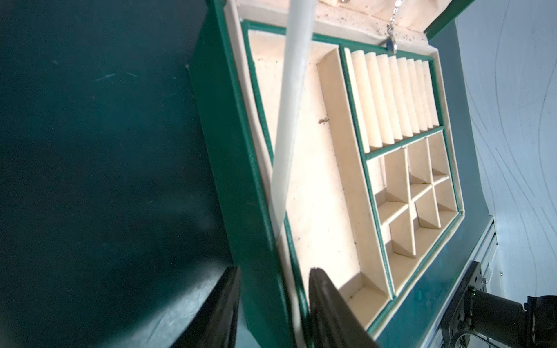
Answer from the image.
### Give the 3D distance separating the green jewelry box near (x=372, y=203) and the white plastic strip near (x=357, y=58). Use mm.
85 millimeters.

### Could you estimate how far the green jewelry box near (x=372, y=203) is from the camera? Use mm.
114 millimeters.

